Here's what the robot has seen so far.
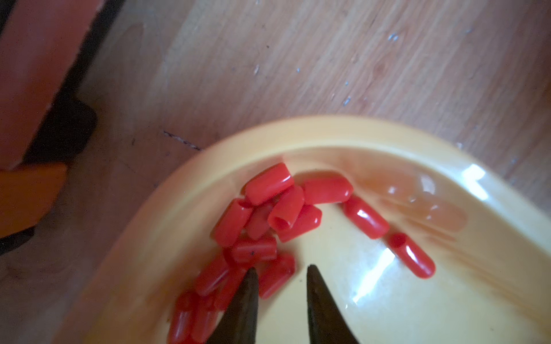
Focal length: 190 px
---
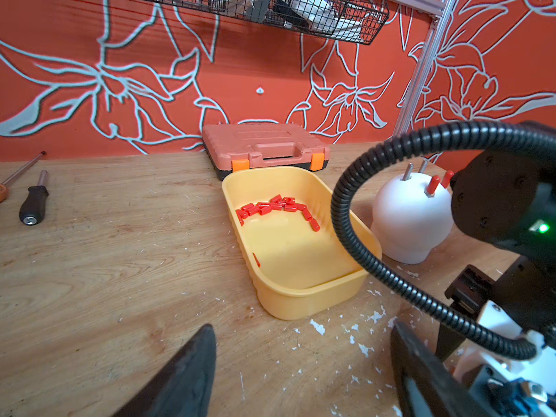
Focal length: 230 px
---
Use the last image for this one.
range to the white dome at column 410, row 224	31.5 cm
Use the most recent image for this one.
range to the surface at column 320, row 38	61.1 cm
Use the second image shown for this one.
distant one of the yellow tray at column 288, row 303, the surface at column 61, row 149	the surface at column 61, row 149
